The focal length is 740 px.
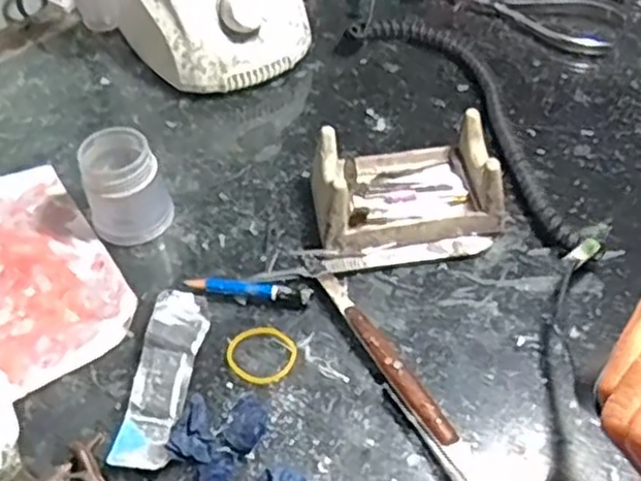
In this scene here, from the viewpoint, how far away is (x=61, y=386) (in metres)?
0.35

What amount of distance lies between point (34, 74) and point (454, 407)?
14.51 inches

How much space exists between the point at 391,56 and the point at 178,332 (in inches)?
10.39

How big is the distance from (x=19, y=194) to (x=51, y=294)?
3.14 inches

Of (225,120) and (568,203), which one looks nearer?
(568,203)

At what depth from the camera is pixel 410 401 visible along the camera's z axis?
332mm

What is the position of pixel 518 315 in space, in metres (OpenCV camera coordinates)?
(0.099, 0.037, 0.370)

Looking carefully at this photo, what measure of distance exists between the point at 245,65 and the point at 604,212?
0.24 metres

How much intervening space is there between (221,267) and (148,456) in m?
0.11

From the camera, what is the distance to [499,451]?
32.1cm

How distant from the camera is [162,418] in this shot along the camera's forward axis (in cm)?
33.8

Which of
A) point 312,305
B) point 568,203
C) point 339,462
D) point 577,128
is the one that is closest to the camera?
point 339,462

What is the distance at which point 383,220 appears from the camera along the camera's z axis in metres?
0.40

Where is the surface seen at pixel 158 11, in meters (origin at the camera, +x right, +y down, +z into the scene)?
(-0.102, -0.144, 0.470)

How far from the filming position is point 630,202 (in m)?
0.42

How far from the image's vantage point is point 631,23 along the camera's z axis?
1.731ft

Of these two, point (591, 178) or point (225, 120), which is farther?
point (225, 120)

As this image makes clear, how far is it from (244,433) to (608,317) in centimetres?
18.6

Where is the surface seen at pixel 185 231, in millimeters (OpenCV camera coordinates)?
(-75, -5, 416)

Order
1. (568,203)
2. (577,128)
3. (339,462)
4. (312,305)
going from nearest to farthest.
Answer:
1. (339,462)
2. (312,305)
3. (568,203)
4. (577,128)

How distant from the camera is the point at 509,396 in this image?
33.9cm

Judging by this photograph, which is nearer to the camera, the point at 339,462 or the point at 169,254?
the point at 339,462

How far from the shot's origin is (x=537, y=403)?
1.105ft
